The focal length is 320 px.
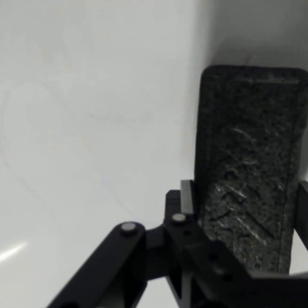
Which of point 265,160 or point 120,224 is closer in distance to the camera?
point 120,224

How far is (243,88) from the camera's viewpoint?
0.482 ft

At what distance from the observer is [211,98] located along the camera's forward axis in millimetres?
150

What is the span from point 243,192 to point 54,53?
14.9 centimetres

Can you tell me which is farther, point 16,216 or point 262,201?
point 16,216

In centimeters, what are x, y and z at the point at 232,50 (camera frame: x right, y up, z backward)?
(4.5, 5.9, -18.2)

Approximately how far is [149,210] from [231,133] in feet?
0.303

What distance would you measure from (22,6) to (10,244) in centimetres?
17.3

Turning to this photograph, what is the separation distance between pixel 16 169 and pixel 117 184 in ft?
0.260

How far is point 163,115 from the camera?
0.202 meters

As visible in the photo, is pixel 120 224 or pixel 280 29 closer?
pixel 120 224

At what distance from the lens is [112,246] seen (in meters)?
0.110

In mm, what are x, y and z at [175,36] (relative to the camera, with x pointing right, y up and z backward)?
(13, 69, -189)

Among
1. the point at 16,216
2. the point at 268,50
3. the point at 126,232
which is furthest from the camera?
the point at 16,216

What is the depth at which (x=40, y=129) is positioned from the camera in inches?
9.12

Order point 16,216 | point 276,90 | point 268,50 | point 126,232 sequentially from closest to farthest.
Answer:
point 126,232, point 276,90, point 268,50, point 16,216

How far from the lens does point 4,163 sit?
24.7 centimetres

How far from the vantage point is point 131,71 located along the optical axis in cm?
20.2

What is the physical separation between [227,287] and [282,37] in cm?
14.3

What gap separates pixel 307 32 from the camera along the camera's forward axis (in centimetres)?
16.8

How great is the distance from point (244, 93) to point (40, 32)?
0.140 metres

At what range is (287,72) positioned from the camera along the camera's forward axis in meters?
0.145

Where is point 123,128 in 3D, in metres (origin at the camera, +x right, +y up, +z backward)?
(-0.019, 0.016, -0.213)
